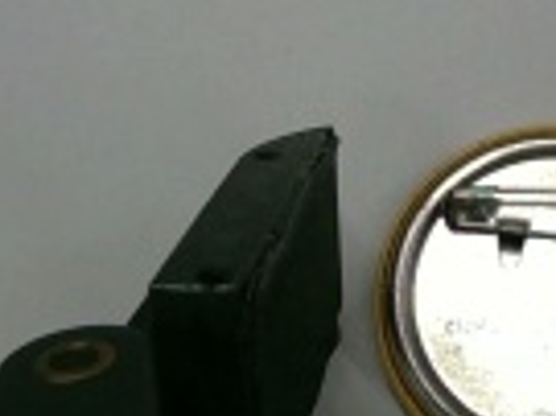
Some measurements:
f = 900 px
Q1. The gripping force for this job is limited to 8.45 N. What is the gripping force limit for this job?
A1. 8.45 N

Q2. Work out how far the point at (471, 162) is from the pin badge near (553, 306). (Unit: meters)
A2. 0.021 m.

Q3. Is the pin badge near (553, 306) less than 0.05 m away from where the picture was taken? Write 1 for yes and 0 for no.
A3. 0

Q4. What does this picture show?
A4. A dark gripper finger is next to a round pin badge lying face down on a plain grey surface.

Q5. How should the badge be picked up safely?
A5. By its rim, avoiding the pin

